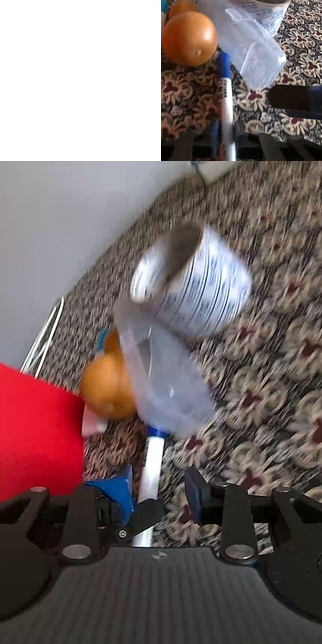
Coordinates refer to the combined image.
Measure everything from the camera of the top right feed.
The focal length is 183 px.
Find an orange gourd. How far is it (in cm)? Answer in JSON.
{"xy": [189, 38], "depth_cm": 15.9}
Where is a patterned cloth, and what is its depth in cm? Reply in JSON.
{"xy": [310, 44], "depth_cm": 25.5}
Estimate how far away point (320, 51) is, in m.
0.250
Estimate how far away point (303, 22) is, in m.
0.282
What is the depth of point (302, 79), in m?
0.216
